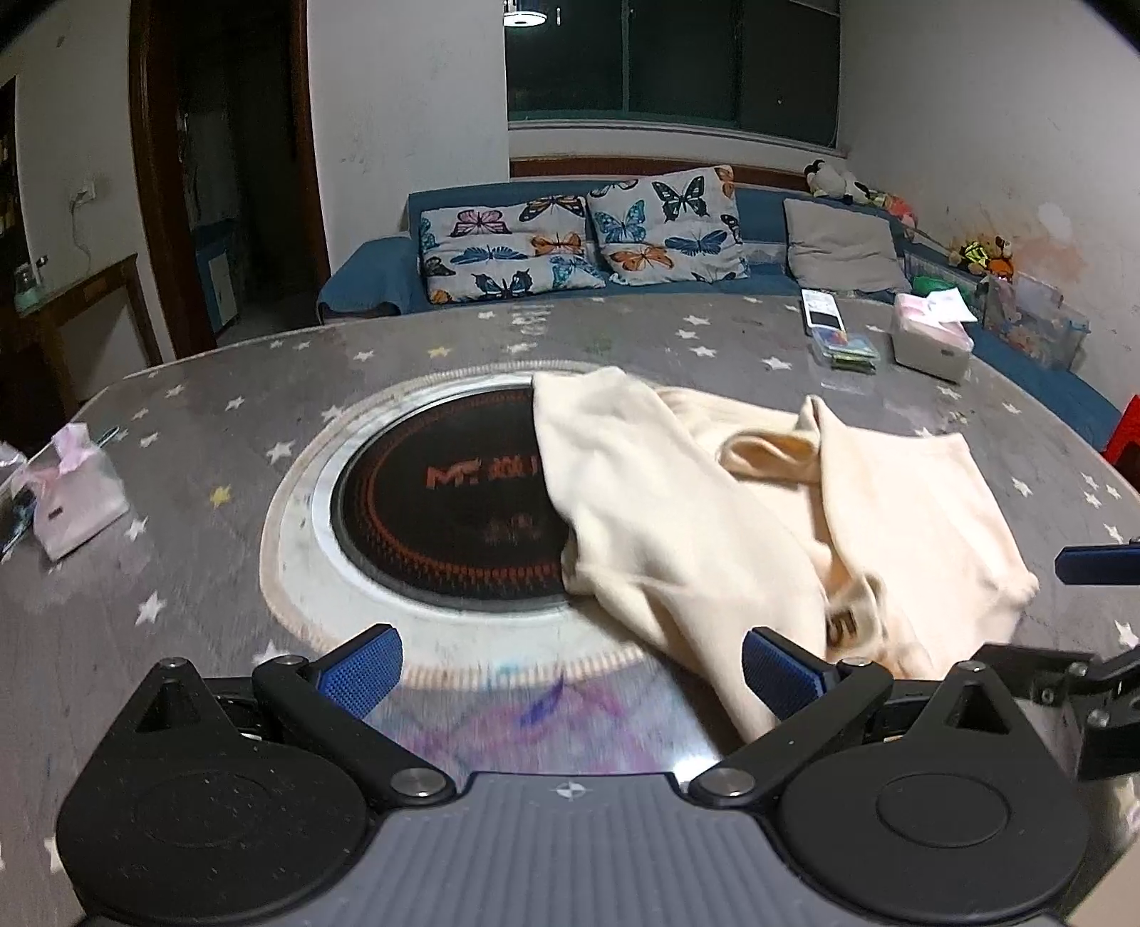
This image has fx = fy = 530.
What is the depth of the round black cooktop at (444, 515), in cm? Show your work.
Real span ≈ 12.7 cm
Opposite edges: (339, 543), (545, 489)
Span in the image = sqrt((545 - 339)^2 + (543 - 489)^2) = 213 px
Depth = focal length * real span / span in the image = 530 * 12.7 / 213 = 31.6 cm
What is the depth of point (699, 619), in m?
0.202
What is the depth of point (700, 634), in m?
0.198
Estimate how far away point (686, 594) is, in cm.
21.2
